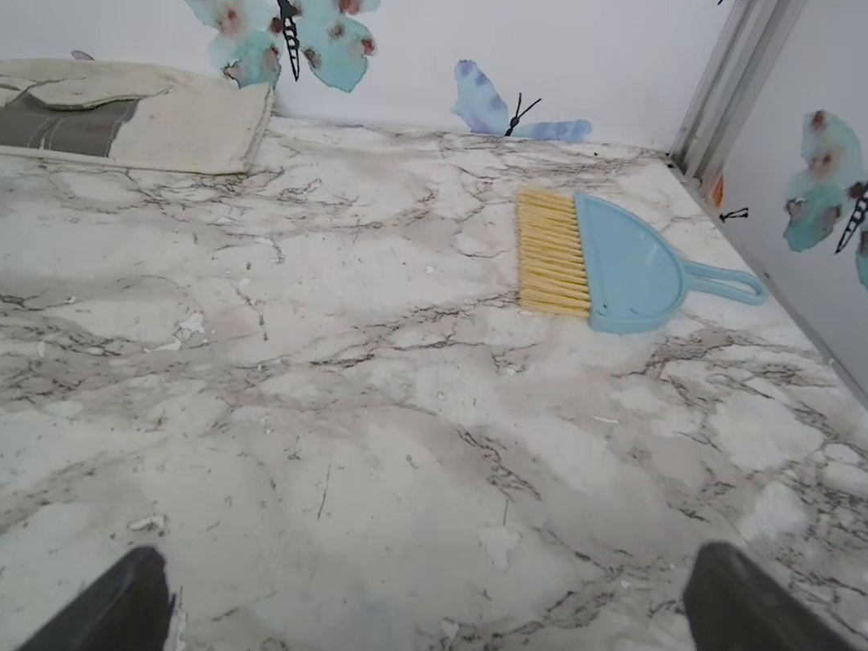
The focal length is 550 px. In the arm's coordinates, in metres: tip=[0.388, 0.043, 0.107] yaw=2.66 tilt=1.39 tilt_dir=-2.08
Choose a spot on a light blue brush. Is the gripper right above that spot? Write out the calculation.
Light blue brush: pixel (627, 266)
Spot straight below the gripper: below the image
Error right in the image: about 0.144 m
Error up in the image: about 0.232 m
Image right, in the arm's axes = (cos(yaw), sin(yaw)) = (cos(2.66), sin(2.66)) = (-0.886, 0.463)
Image up, in the arm's axes = (-sin(yaw), cos(yaw)) = (-0.463, -0.886)
Move = error right * image right + error up * image up = 0.144 * (-0.886, 0.463) + 0.232 * (-0.463, -0.886) = (-0.235, -0.139) m
Goal = tip + move = (0.388, 0.043) + (-0.235, -0.139) = (0.153, -0.096) m
Distance to move = sqrt((-0.235)^2 + (-0.139)^2) = 0.273 m
Lined up (within 0.02 m)? 0.273 >= 0.02, so no
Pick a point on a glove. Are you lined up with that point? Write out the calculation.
Glove: pixel (73, 118)
Spot straight below the gripper: below the image
Error right in the image: about -0.234 m
Error up in the image: about 0.316 m
Image right, in the arm's axes = (cos(yaw), sin(yaw)) = (cos(2.66), sin(2.66)) = (-0.886, 0.463)
Image up, in the arm's axes = (-sin(yaw), cos(yaw)) = (-0.463, -0.886)
Move = error right * image right + error up * image up = -0.234 * (-0.886, 0.463) + 0.316 * (-0.463, -0.886) = (0.061, -0.388) m
Goal = tip + move = (0.388, 0.043) + (0.061, -0.388) = (0.449, -0.345) m
Distance to move = sqrt(0.061^2 + (-0.388)^2) = 0.393 m
Lined up (within 0.02 m)? 0.393 >= 0.02, so no
